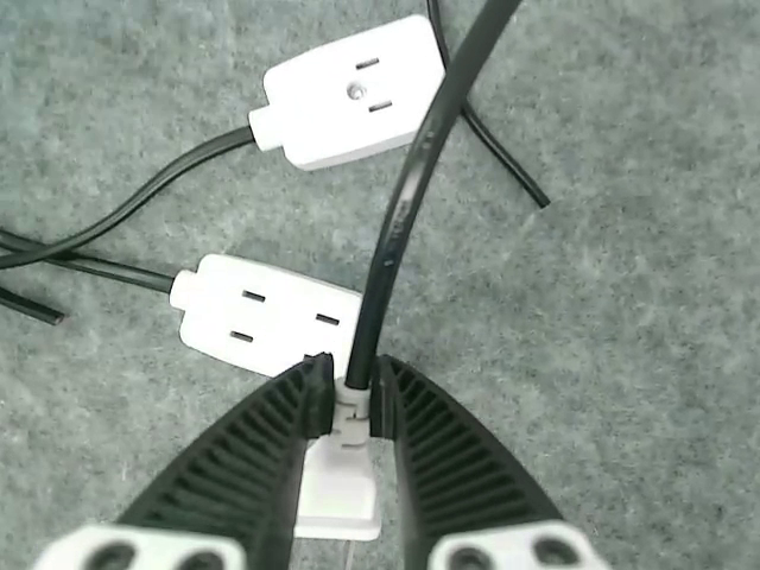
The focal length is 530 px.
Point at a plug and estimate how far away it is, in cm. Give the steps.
Pixel: (352, 100)
Endpoints: (330, 43), (367, 155)
Apparent size = sqrt((367 - 330)^2 + (155 - 43)^2) = 118 px
Actual size ≈ 3.2 cm
Distance = focal length * actual size / apparent size = 530 * 3.2 / 118 = 14.4 cm
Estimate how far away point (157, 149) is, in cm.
16.8
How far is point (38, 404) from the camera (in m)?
0.17
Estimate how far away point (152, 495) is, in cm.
8.3
